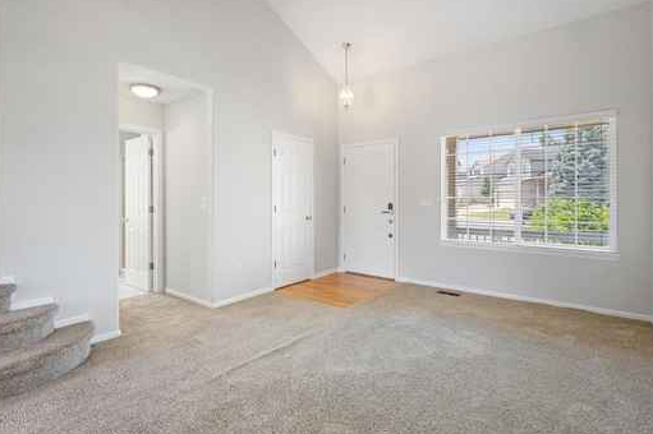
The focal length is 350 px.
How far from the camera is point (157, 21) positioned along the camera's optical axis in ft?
11.4

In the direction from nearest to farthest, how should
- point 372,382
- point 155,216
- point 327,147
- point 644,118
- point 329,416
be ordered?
point 329,416 → point 372,382 → point 644,118 → point 155,216 → point 327,147

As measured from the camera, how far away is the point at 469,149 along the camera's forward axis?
180 inches

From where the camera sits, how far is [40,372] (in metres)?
2.40

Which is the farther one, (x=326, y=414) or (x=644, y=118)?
(x=644, y=118)

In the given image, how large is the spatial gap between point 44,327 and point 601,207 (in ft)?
17.3

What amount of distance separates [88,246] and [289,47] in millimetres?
3577

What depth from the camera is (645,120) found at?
11.2 feet

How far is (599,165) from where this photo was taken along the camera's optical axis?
3715mm

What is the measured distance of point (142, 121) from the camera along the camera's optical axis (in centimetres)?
434

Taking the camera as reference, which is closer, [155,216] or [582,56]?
[582,56]

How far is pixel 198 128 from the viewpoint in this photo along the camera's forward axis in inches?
162

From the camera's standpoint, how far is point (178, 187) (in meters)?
4.42

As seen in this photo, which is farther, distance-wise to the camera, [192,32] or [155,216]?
[155,216]

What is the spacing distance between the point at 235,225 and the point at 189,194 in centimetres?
66

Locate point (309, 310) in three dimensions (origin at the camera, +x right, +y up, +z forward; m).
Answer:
(-0.18, -1.04, 3.91)

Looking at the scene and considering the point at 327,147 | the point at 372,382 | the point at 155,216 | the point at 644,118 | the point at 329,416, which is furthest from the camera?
the point at 327,147

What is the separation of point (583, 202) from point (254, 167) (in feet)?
12.6

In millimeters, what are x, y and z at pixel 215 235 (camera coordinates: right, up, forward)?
(-1262, -209, 4018)

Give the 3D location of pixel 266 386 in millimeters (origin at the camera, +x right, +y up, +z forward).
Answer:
(-398, -1122, 2353)

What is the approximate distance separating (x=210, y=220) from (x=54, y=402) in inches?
84.7

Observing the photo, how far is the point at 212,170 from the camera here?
398 cm

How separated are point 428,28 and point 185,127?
3.23 meters
